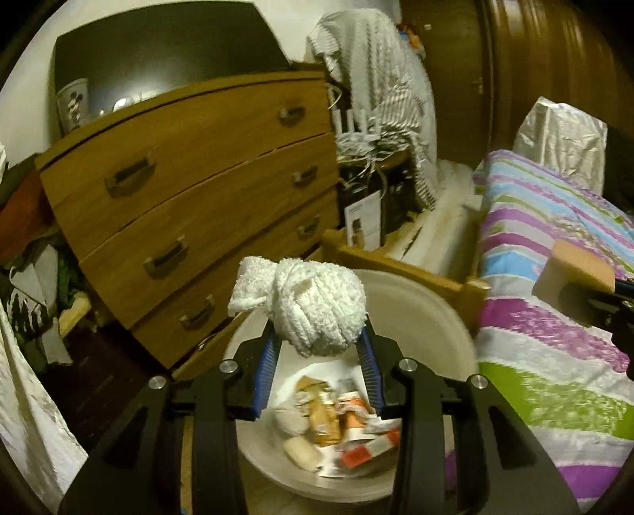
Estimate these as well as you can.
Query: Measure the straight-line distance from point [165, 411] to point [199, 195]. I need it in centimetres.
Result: Approx. 48 cm.
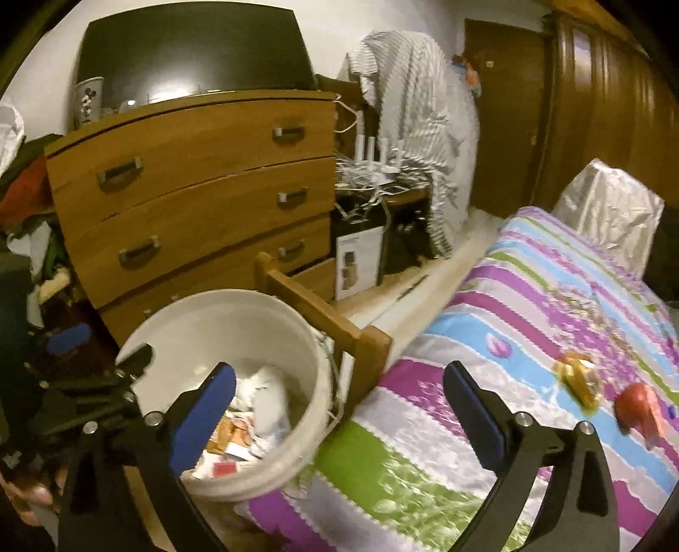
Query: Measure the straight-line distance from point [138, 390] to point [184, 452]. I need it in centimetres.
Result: Approx. 28 cm.
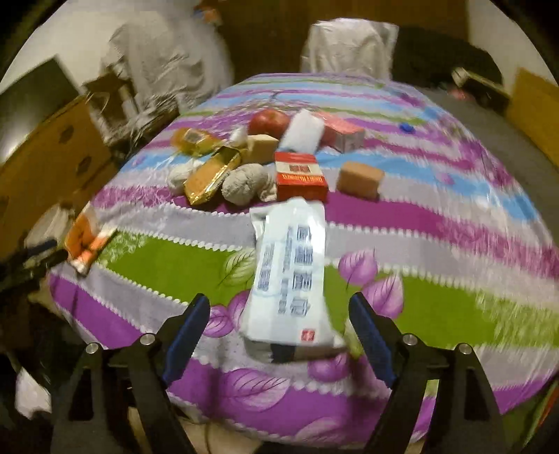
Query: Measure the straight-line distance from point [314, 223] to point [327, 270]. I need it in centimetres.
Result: Approx. 5 cm.
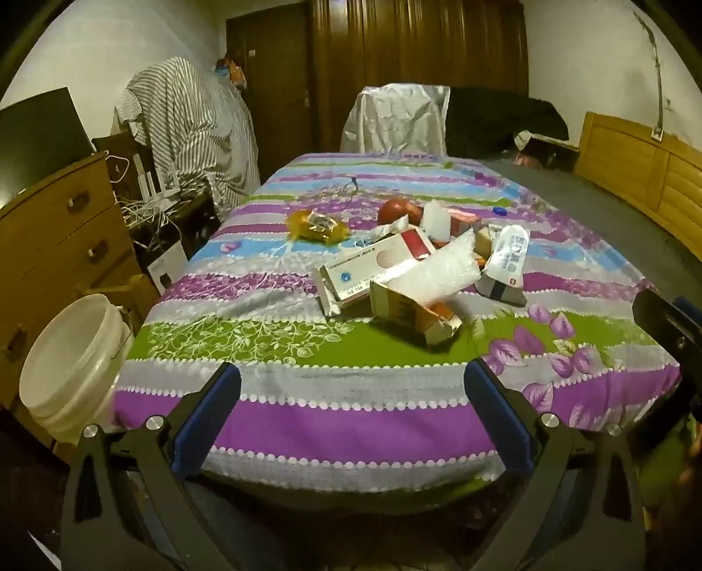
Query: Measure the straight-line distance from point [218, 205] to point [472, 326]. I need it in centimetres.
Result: Approx. 130 cm.
